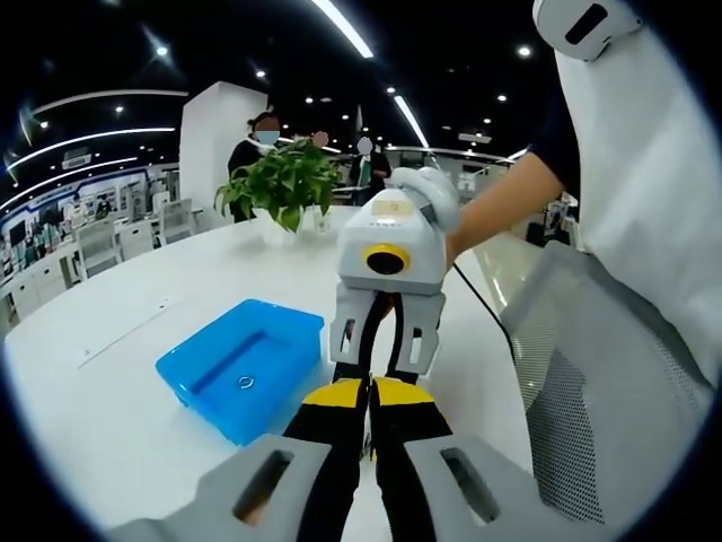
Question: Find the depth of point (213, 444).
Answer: 138mm.

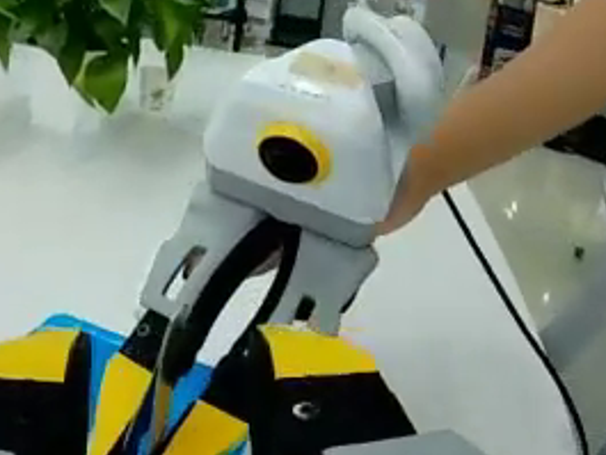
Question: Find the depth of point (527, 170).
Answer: 4321mm.

